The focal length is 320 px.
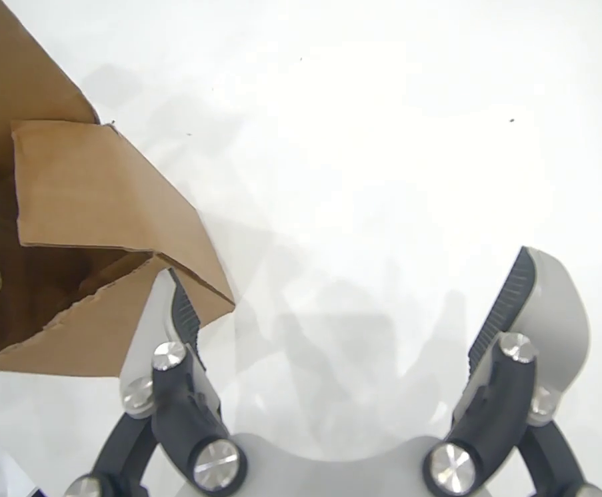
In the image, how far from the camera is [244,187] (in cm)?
22.2

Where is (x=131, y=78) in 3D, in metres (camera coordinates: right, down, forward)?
(-0.152, -0.154, 0.293)

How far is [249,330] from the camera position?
182mm

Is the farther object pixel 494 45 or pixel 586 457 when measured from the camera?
pixel 494 45

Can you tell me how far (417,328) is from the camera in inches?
6.51

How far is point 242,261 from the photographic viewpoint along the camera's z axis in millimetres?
199

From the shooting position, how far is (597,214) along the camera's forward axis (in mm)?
170

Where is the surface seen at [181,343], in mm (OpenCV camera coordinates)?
(-33, 27, 91)

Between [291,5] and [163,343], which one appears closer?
[163,343]

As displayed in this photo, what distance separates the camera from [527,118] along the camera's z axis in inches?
8.05

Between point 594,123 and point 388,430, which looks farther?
point 594,123

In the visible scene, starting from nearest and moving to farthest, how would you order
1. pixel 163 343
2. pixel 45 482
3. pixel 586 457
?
pixel 163 343
pixel 586 457
pixel 45 482

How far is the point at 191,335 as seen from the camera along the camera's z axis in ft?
0.349

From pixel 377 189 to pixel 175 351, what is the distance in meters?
0.157

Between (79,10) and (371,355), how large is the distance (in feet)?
1.610

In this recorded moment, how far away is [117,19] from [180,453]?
0.434 m

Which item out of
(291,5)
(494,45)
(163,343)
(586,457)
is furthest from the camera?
(291,5)

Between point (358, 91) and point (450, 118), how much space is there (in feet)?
0.235

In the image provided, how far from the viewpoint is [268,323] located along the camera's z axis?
0.181m

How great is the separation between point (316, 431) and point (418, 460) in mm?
114

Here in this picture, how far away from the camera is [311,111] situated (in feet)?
0.789

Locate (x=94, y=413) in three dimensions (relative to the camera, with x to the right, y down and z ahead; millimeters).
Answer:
(-115, 92, 179)

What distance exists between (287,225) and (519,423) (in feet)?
0.536
